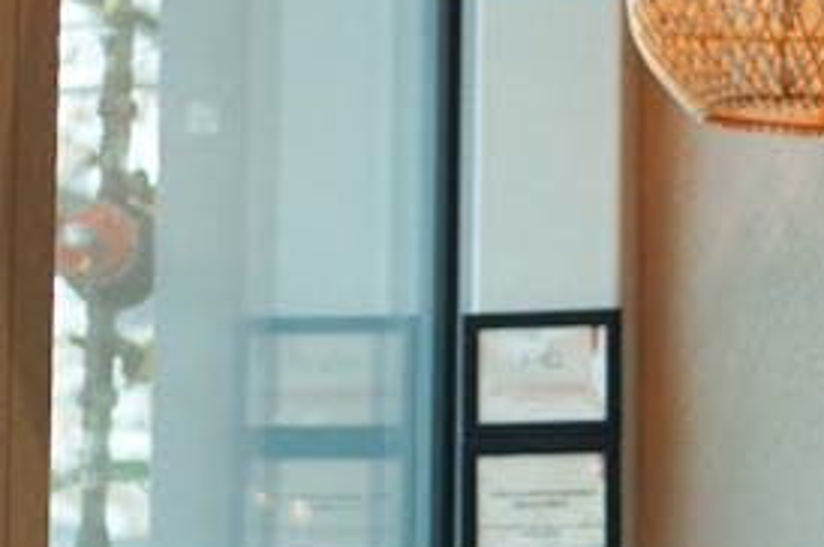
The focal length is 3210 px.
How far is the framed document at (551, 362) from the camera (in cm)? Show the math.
Opposite edges: (464, 369), (619, 369)
True span ≈ 22.5 cm
Apparent span = 619 − 464 = 155 px
Depth = focal length × true span ÷ apparent span = 3210 × 22.5 ÷ 155 = 466.0 cm
